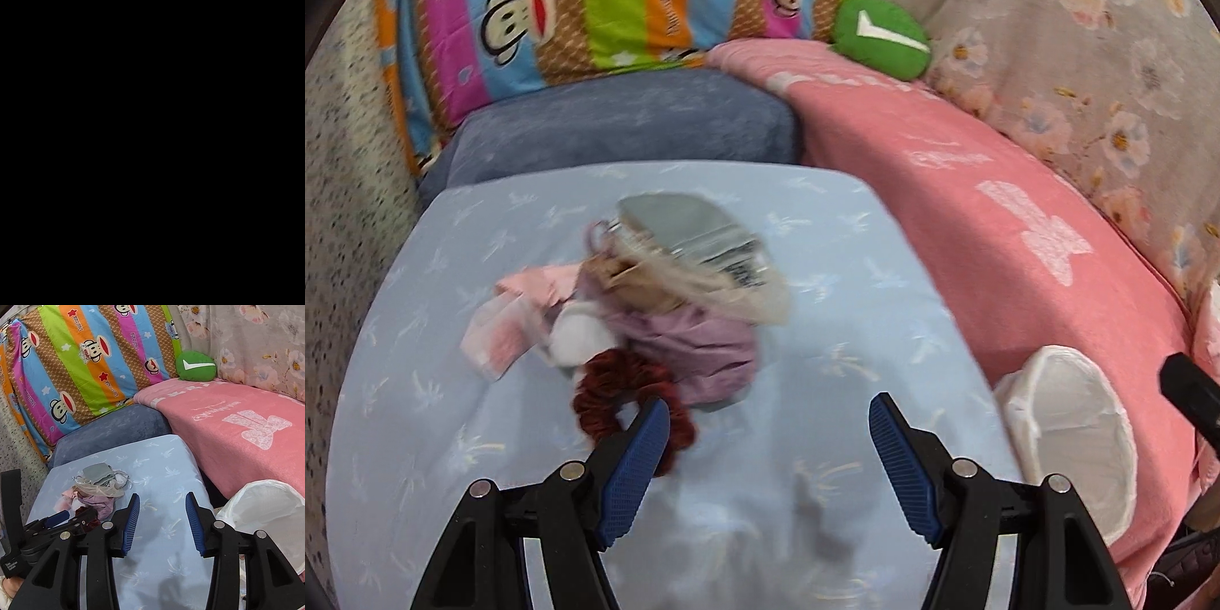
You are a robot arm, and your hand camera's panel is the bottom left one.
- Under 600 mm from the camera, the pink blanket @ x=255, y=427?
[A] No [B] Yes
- B
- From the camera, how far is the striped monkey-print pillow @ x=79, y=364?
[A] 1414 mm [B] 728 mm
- B
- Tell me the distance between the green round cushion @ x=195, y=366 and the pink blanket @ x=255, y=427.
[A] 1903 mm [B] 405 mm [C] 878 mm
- C
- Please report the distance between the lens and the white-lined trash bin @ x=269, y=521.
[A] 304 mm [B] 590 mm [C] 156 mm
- A
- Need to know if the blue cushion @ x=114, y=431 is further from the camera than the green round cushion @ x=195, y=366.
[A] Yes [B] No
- B
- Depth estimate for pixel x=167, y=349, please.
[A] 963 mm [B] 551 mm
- A
